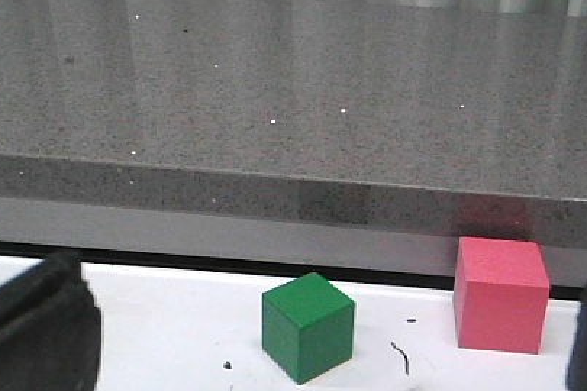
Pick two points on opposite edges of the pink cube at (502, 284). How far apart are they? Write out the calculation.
Real size ≈ 8.2 cm
Opposite edges: (497, 350), (506, 240)
Size in pixels = √((506 - 497)² + (350 - 240)²) = 110 px
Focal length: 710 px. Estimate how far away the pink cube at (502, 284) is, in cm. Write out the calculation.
Distance = focal length × real size / size in pixels = 710 × 8.2 / 110 = 52.9 cm
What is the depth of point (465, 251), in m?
0.538
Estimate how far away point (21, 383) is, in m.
0.080
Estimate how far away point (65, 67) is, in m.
0.770
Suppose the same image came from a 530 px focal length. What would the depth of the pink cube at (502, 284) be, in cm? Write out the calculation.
Distance = focal length × real size / size in pixels = 530 × 8.2 / 110 = 39.5 cm
